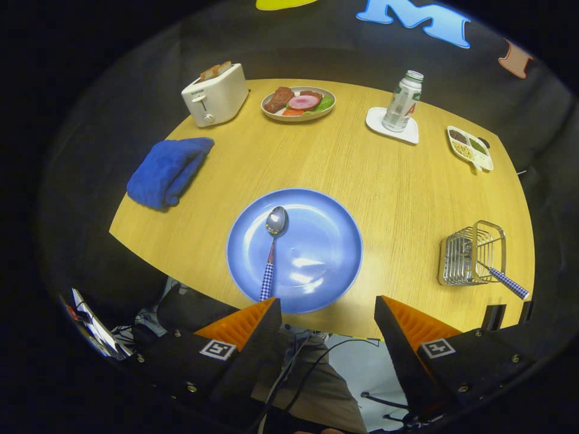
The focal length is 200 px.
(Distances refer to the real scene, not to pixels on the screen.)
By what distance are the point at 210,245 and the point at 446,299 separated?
0.414 metres

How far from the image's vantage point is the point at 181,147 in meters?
0.351

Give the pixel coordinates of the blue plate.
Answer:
(326, 240)

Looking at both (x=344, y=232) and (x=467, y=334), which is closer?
(x=467, y=334)

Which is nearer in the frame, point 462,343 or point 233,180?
point 462,343

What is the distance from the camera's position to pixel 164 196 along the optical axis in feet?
1.109

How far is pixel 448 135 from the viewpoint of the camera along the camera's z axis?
1.201ft

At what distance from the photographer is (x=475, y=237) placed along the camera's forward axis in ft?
0.594

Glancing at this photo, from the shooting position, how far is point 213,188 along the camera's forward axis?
36.9 centimetres

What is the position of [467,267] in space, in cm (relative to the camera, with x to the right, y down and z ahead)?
(26.4, 8.8, 20.0)

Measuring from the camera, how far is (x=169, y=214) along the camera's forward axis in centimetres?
36.1

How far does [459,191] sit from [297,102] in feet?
1.555

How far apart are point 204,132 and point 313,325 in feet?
1.874

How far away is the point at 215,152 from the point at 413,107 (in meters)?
0.458

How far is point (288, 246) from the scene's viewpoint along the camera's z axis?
0.297m

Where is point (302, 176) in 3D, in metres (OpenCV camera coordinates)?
(0.022, -0.086, 0.357)

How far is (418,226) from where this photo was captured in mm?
287

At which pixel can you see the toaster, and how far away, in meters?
(215, 94), 0.363 meters

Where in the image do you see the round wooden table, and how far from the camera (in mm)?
[398, 193], 319 mm

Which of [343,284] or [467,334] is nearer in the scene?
[467,334]
